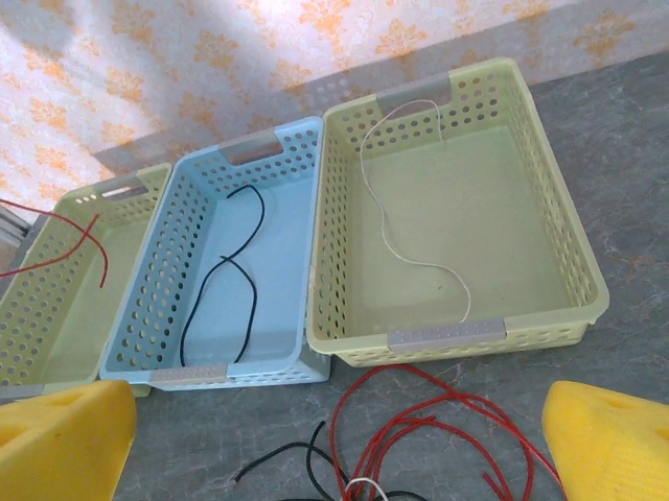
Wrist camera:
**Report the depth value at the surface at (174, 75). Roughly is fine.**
21 inches

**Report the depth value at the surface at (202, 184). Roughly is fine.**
22 inches

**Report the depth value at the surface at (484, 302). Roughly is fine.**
14 inches

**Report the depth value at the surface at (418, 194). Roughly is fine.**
18 inches

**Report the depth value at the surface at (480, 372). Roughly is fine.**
13 inches

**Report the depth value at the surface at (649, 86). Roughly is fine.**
17 inches

